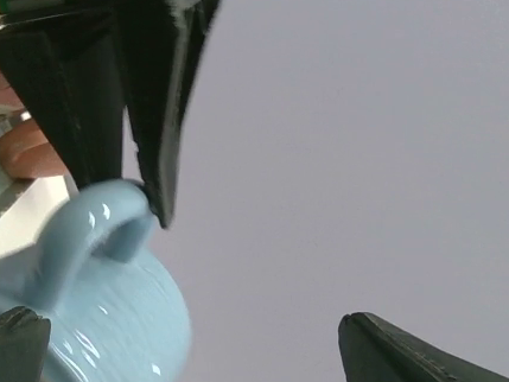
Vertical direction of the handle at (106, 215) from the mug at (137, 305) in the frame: up
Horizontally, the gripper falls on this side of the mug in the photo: right
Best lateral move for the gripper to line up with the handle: left.
